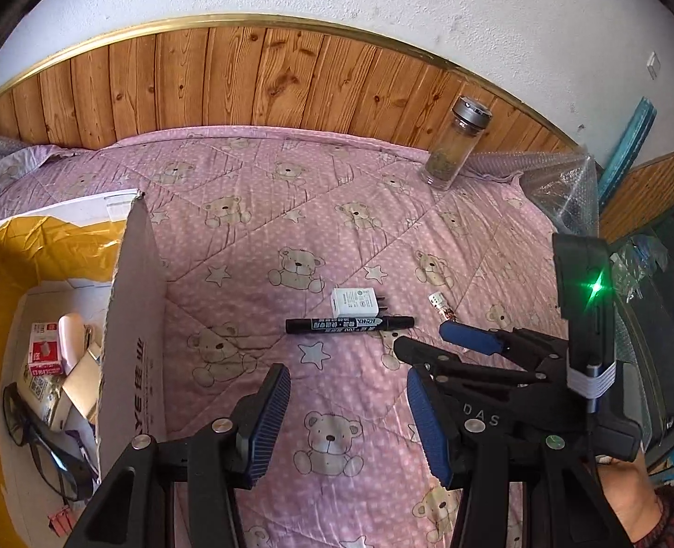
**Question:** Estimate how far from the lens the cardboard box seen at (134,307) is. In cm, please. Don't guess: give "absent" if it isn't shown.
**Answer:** 15.2

